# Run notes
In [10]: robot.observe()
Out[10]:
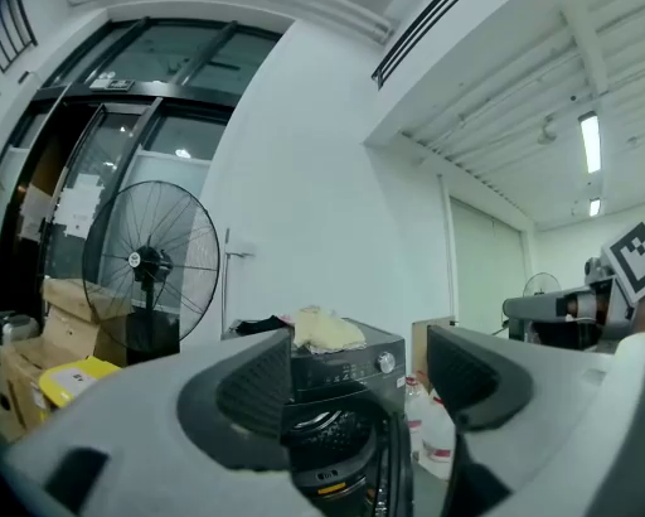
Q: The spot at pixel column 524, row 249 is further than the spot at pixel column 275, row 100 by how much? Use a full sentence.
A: The spot at pixel column 524, row 249 sits deeper in the scene than the spot at pixel column 275, row 100, by 1.63 metres.
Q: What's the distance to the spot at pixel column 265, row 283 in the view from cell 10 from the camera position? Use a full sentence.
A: The estimated depth of the spot at pixel column 265, row 283 in the view from cell 10 from the camera is 1.20 metres.
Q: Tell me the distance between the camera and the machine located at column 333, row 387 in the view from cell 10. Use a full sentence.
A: The z-distance from the camera to the machine located at column 333, row 387 in the view from cell 10 is 0.50 metres.
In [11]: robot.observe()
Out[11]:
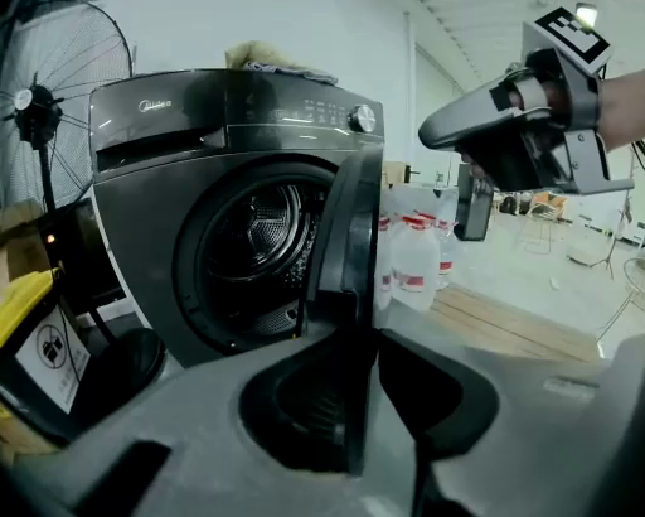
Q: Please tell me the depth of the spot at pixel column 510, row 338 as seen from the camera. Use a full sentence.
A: Seen from the camera, the spot at pixel column 510, row 338 lies at a depth of 0.69 metres.
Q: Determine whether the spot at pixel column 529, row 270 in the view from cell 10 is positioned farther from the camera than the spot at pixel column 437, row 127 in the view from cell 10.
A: yes
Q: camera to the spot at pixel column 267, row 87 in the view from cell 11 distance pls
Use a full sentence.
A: The distance between the lens and the spot at pixel column 267, row 87 in the view from cell 11 is 0.23 metres.
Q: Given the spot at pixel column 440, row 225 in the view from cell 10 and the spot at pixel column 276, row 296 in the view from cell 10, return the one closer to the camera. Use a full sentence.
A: For the spot at pixel column 440, row 225 in the view from cell 10 versus the spot at pixel column 276, row 296 in the view from cell 10, closer to the camera is the spot at pixel column 276, row 296 in the view from cell 10.
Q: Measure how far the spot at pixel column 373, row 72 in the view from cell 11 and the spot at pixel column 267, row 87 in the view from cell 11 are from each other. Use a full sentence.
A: Going straight from the spot at pixel column 373, row 72 in the view from cell 11 to the spot at pixel column 267, row 87 in the view from cell 11 covers 1.48 metres.
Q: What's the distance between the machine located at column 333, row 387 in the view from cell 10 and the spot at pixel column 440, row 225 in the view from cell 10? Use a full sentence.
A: The Euclidean distance from the machine located at column 333, row 387 in the view from cell 10 to the spot at pixel column 440, row 225 in the view from cell 10 measures 1.93 metres.
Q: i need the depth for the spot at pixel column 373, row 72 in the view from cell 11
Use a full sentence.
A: The camera is separated from the spot at pixel column 373, row 72 in the view from cell 11 by 1.03 metres.
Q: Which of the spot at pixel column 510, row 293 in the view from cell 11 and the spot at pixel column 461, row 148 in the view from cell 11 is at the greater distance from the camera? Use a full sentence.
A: Between the spot at pixel column 510, row 293 in the view from cell 11 and the spot at pixel column 461, row 148 in the view from cell 11, the more distant from the lens is the spot at pixel column 510, row 293 in the view from cell 11.
